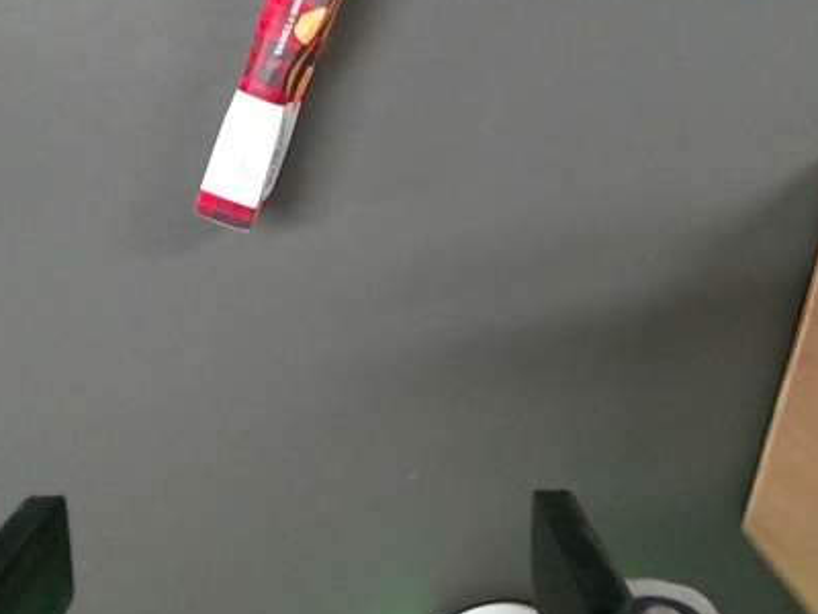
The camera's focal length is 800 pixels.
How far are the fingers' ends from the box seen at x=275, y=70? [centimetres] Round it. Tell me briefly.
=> 40 cm.
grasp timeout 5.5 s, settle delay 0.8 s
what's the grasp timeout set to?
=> The grasp timeout is 5.5 s.
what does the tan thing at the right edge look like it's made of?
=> It looks like it's made of wood.
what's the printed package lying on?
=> on the grey surface
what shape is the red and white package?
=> It's a long, narrow rectangular box.
